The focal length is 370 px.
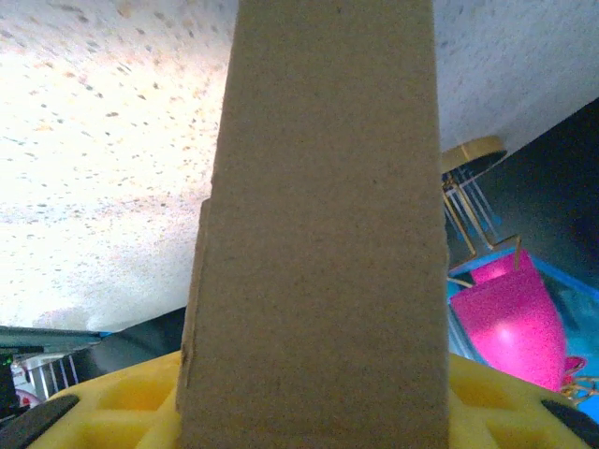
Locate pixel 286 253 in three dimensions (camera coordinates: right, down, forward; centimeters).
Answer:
(-0.2, 0.5, 6.3)

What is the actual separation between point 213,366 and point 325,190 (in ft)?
0.116

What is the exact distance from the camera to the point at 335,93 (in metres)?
0.069

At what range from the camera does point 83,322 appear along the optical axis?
48.8 centimetres

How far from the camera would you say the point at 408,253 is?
62 millimetres

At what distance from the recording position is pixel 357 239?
0.207ft

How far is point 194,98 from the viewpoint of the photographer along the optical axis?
15.3 cm

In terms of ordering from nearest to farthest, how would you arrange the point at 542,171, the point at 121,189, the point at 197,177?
the point at 121,189, the point at 197,177, the point at 542,171

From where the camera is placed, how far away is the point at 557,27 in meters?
0.223

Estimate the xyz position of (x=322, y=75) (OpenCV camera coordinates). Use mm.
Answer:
(4, -29, 70)

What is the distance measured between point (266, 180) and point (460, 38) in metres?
0.179

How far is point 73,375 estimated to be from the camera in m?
0.071

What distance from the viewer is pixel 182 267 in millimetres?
423

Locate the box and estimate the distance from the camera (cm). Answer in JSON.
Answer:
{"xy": [318, 235], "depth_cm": 6.3}

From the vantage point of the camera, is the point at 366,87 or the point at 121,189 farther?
the point at 121,189

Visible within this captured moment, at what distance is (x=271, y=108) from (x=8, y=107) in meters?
0.106

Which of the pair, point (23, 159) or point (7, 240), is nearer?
point (23, 159)

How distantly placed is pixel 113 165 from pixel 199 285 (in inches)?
5.53
